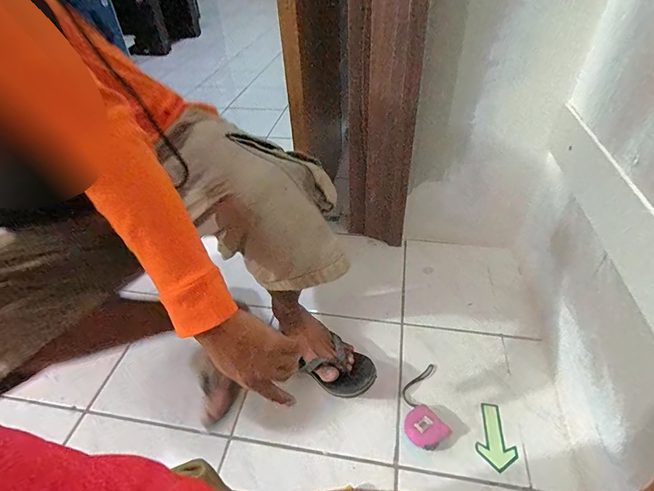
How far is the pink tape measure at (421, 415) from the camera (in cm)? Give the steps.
Opposite edges: (415, 377), (432, 449)
True size ≈ 14.3 cm
Apparent size = √((432 − 415)² + (449 − 377)²) = 74 px
Focal length ≈ 370 px
Depth = focal length × true size / apparent size = 370 × 14.3 / 74 = 71.5 cm
